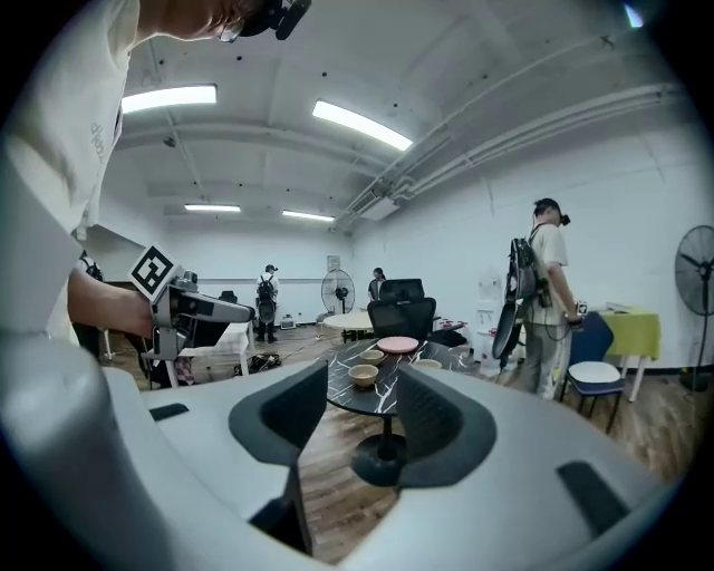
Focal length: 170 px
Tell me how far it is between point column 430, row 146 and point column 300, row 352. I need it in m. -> 4.084 meters
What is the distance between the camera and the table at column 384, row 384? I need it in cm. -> 58.4 centimeters
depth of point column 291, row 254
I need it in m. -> 4.812 meters
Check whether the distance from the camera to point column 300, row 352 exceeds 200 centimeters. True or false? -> true
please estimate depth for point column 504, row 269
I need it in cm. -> 183.8 centimeters
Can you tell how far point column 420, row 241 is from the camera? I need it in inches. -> 125.9 inches
